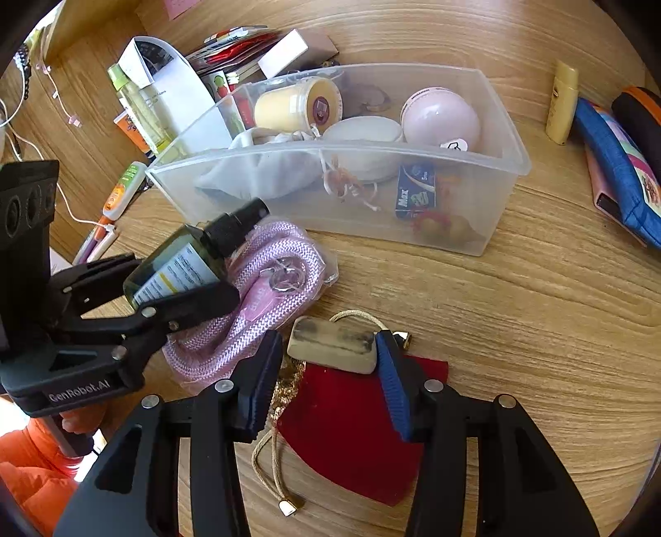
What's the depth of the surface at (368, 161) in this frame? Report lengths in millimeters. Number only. 106
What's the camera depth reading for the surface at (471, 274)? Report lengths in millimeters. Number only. 134
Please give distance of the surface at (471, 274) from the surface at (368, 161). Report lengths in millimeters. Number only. 89
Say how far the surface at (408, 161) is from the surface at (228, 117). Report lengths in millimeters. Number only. 225
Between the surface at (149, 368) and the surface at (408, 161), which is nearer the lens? surface at (408, 161)
